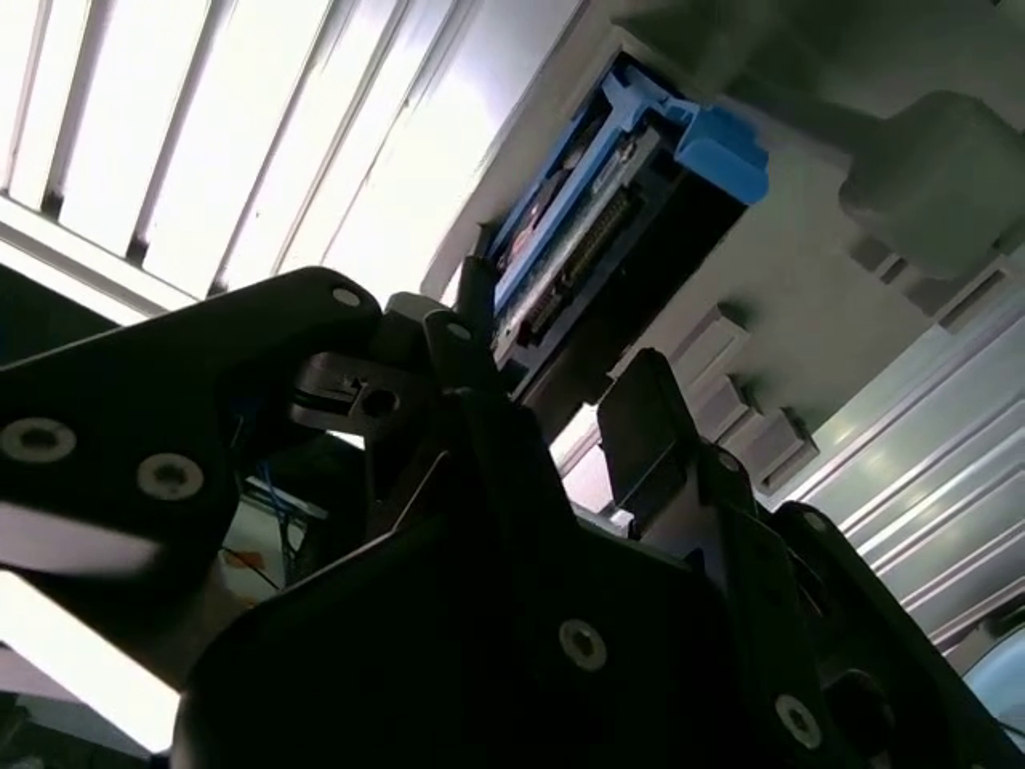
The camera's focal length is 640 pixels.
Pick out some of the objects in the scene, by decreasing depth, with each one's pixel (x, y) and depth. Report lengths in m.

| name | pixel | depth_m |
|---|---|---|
| grey plastic block | [771, 447] | 0.310 |
| grey plastic block | [723, 406] | 0.299 |
| grey plastic block | [707, 353] | 0.293 |

